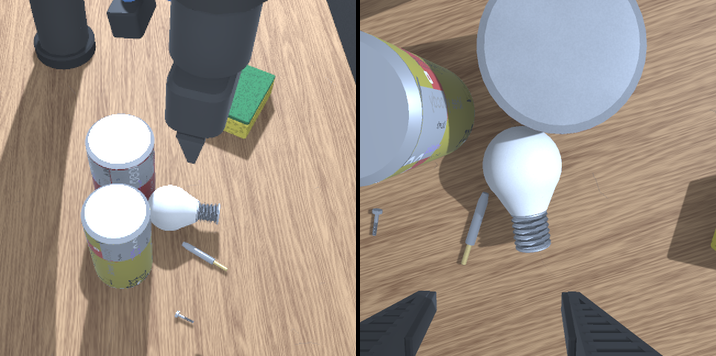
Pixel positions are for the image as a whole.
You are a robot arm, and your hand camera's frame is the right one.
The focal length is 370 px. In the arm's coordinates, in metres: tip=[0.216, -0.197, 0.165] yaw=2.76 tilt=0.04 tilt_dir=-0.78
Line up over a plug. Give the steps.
Plug: at (475, 224)
Going straight down, the gripper lands at: (523, 208)
Error right in the picture ~ -0.038 m
Error up in the picture ~ -0.023 m
Picture right, in the arm's axes = (cos(yaw), sin(yaw)) = (cos(2.76), sin(2.76)) = (-0.928, 0.372)
Picture up, in the arm's axes = (-sin(yaw), cos(yaw)) = (-0.372, -0.928)
Move = error right * picture right + error up * picture up = -0.038 * (-0.928, 0.372) + (-0.023) * (-0.372, -0.928) = (0.044, 0.007) m
Goal = tip + move = (0.216, -0.197) + (0.044, 0.007) = (0.260, -0.190) m
Distance to move = sqrt(0.044**2 + 0.007**2) = 0.045 m
Lined up already (within 0.02 m)? 0.045 >= 0.02, so no
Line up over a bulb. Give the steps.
Bulb: at (524, 182)
Going straight down, the gripper lands at: (523, 208)
Error right in the picture ~ 0.001 m
Error up in the picture ~ 0.019 m
Picture right, in the arm's axes = (cos(yaw), sin(yaw)) = (cos(2.76), sin(2.76)) = (-0.928, 0.372)
Picture up, in the arm's axes = (-sin(yaw), cos(yaw)) = (-0.372, -0.928)
Move = error right * picture right + error up * picture up = 0.001 * (-0.928, 0.372) + 0.019 * (-0.372, -0.928) = (-0.008, -0.017) m
Goal = tip + move = (0.216, -0.197) + (-0.008, -0.017) = (0.208, -0.214) m
Distance to move = sqrt((-0.008)**2 + (-0.017)**2) = 0.019 m
Lined up already (within 0.02 m)? 0.019 < 0.02, so yes
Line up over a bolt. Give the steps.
Bolt: at (376, 213)
Going straight down, the gripper lands at: (523, 208)
Error right in the picture ~ -0.112 m
Error up in the picture ~ -0.016 m
Picture right, in the arm's axes = (cos(yaw), sin(yaw)) = (cos(2.76), sin(2.76)) = (-0.928, 0.372)
Picture up, in the arm's axes = (-sin(yaw), cos(yaw)) = (-0.372, -0.928)
Move = error right * picture right + error up * picture up = -0.112 * (-0.928, 0.372) + (-0.016) * (-0.372, -0.928) = (0.110, -0.027) m
Goal = tip + move = (0.216, -0.197) + (0.110, -0.027) = (0.326, -0.224) m
Distance to move = sqrt(0.110**2 + (-0.027)**2) = 0.113 m
Lined up already (within 0.02 m)? 0.113 >= 0.02, so no
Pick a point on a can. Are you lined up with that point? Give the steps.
Can: at (377, 108)
Going straight down, the gripper lands at: (523, 208)
Error right in the picture ~ -0.055 m
Error up in the picture ~ 0.061 m
Picture right, in the arm's axes = (cos(yaw), sin(yaw)) = (cos(2.76), sin(2.76)) = (-0.928, 0.372)
Picture up, in the arm's axes = (-sin(yaw), cos(yaw)) = (-0.372, -0.928)
Move = error right * picture right + error up * picture up = -0.055 * (-0.928, 0.372) + 0.061 * (-0.372, -0.928) = (0.028, -0.077) m
Goal = tip + move = (0.216, -0.197) + (0.028, -0.077) = (0.244, -0.274) m
Distance to move = sqrt(0.028**2 + (-0.077)**2) = 0.082 m
Lined up (within 0.02 m)? 0.082 >= 0.02, so no
